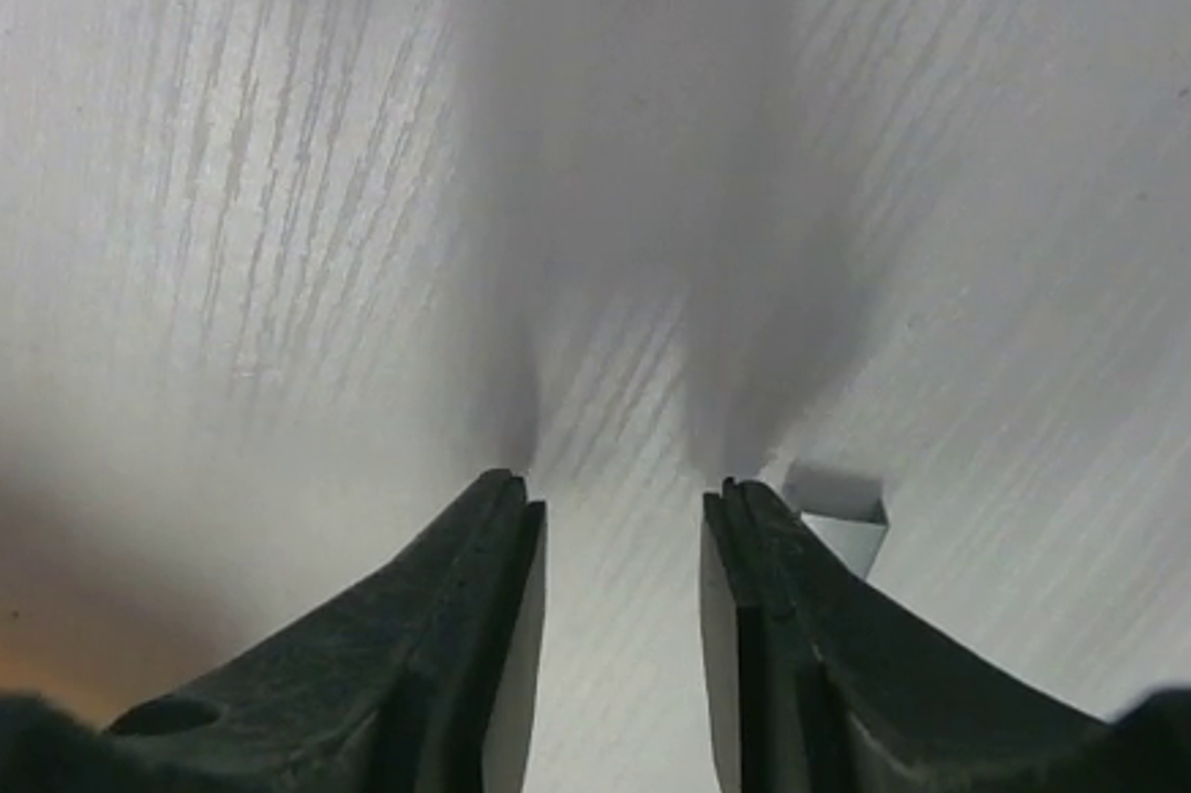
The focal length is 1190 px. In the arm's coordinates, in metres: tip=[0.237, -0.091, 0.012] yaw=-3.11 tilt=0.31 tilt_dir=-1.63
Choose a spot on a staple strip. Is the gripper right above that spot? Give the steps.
Staple strip: pixel (838, 502)
Spot straight below the gripper: (618, 465)
Error right in the picture ≈ 0.029 m
Error up in the picture ≈ -0.007 m
Picture right, in the arm's axes = (cos(yaw), sin(yaw)) = (cos(-3.11), sin(-3.11)) = (-1.000, -0.032)
Picture up, in the arm's axes = (-sin(yaw), cos(yaw)) = (0.032, -1.000)
Move = error right · picture right + error up · picture up = 0.029 · (-1.000, -0.032) + (-0.007) · (0.032, -1.000) = (-0.029, 0.006) m
Goal = tip + move = (0.237, -0.091) + (-0.029, 0.006) = (0.208, -0.085) m
Length of the move = √((-0.029)² + 0.006²) = 0.030 m
Lined up (within 0.02 m)? 0.030 ≥ 0.02, so no
